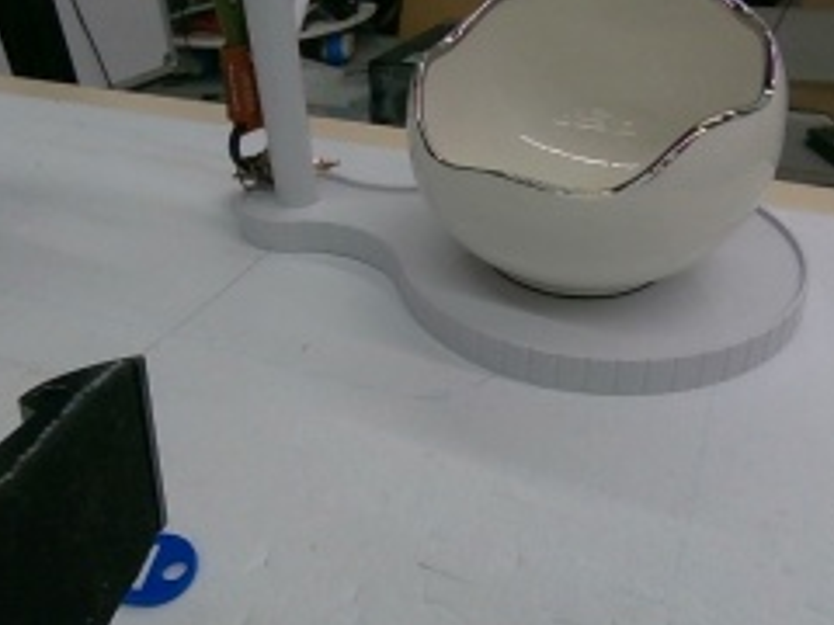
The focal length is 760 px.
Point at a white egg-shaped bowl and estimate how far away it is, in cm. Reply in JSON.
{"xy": [595, 133], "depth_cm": 31.8}
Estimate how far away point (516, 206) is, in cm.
24.3
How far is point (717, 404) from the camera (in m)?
0.256
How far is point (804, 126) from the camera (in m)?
2.080
